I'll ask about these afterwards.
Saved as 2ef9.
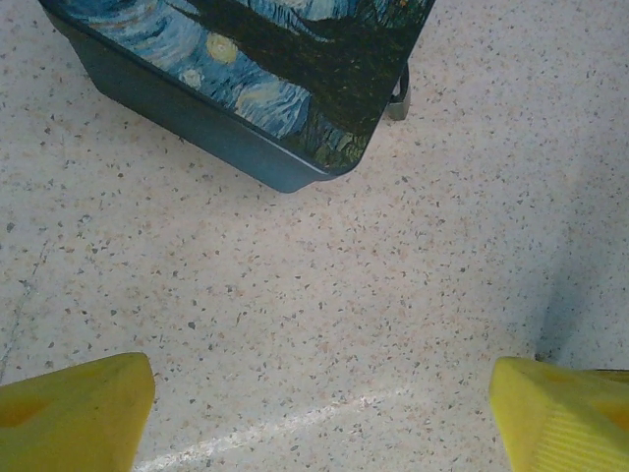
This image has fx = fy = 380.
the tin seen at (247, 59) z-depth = 0.14 meters
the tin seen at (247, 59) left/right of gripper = Left
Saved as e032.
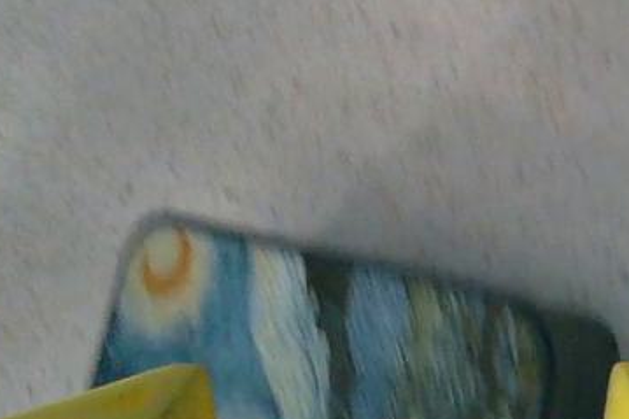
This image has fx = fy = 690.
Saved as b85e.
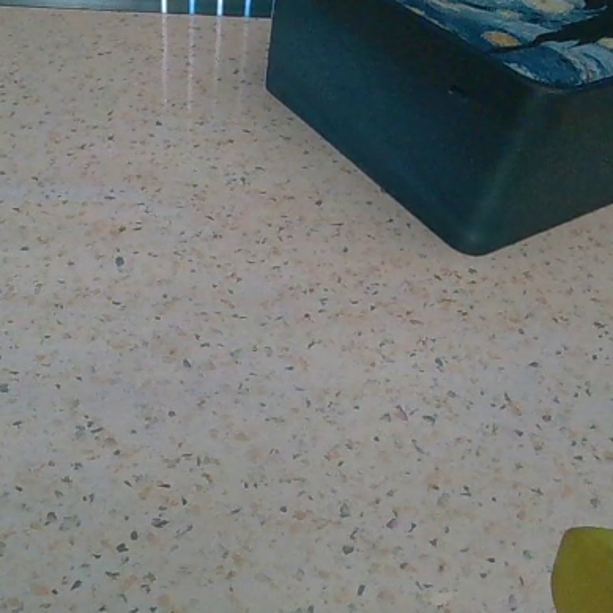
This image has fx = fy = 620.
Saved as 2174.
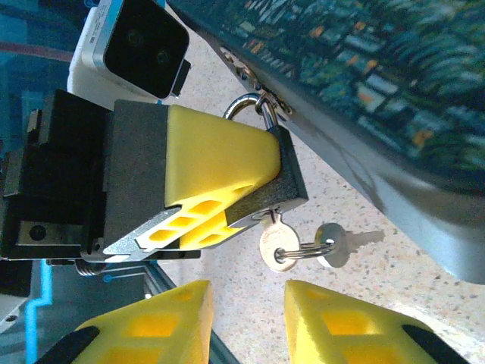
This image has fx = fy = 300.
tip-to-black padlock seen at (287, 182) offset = 0.01 meters right, 0.03 meters up and 0.02 meters forward
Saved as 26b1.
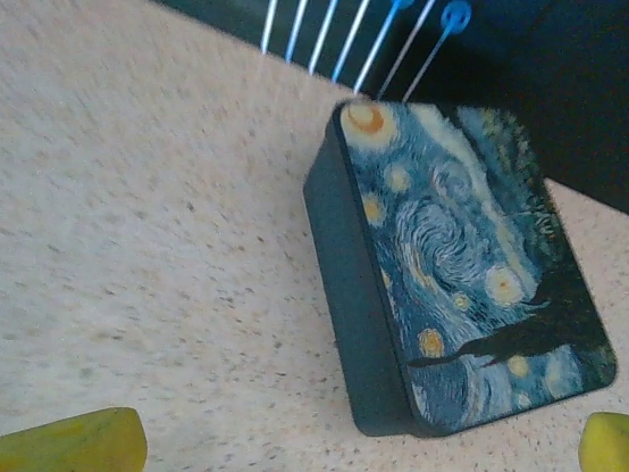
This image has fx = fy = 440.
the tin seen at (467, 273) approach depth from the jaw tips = 0.13 meters
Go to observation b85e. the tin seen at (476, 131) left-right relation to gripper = Right
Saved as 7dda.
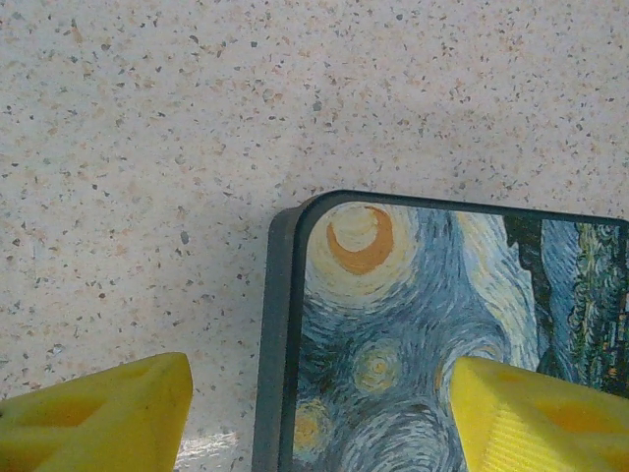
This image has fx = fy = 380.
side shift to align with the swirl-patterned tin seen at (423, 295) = 0.03 meters right
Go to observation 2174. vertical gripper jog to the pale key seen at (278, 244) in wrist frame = 0.01 meters up
